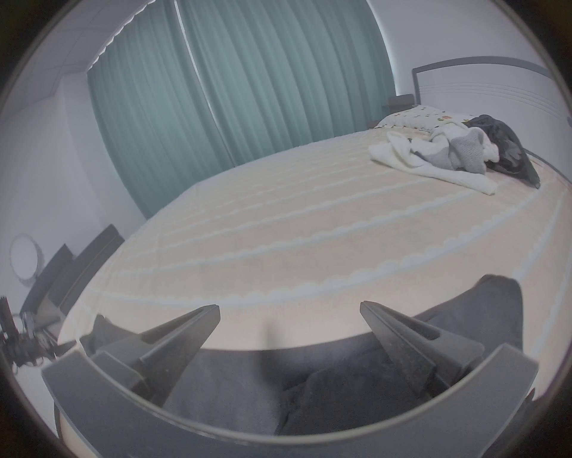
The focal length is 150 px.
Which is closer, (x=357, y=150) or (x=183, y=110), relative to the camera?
(x=357, y=150)

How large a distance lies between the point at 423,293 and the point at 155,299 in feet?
1.178

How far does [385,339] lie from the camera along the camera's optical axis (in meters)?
0.061

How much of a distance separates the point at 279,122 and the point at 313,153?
32.25 inches

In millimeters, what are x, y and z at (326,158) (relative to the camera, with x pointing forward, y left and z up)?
(518, -144, 256)

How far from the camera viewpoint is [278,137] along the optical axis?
1.273 metres

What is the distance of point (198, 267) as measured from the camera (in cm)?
23.3

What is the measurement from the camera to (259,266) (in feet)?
0.637

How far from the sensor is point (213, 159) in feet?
4.453

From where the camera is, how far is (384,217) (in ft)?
0.626

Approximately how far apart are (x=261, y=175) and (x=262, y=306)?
0.538m

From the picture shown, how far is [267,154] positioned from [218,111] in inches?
23.96

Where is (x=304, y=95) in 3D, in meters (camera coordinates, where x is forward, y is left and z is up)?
(1.062, -0.159, 1.141)

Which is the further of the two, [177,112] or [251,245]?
[177,112]

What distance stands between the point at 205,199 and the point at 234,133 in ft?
3.270

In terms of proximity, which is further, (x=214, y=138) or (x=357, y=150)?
(x=214, y=138)

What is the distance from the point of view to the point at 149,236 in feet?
1.641

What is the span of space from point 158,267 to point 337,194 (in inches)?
16.02

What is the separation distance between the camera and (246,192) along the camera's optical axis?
470mm

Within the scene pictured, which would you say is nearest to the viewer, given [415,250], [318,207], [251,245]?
[415,250]

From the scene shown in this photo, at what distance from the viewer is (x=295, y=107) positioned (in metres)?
1.122

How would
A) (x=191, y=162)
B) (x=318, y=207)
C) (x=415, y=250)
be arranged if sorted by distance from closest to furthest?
1. (x=415, y=250)
2. (x=318, y=207)
3. (x=191, y=162)

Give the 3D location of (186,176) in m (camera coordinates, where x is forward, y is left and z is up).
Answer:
(1.458, 1.091, 0.570)
